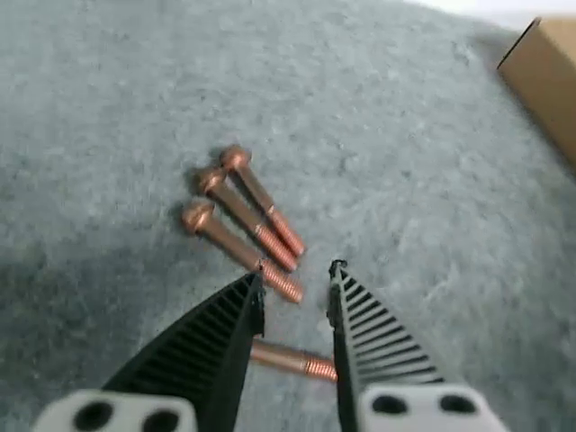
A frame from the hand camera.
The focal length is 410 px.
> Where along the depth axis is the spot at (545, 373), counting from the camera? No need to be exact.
about 216 millimetres
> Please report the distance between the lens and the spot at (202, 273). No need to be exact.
about 207 millimetres
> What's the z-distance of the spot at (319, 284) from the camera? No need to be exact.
about 217 millimetres
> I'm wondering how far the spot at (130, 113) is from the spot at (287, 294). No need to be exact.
about 152 millimetres
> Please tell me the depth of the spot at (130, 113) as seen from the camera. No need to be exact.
about 255 millimetres
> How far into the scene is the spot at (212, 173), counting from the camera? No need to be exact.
about 225 millimetres
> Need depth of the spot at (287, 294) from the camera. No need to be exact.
about 206 millimetres
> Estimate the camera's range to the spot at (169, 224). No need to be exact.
about 218 millimetres
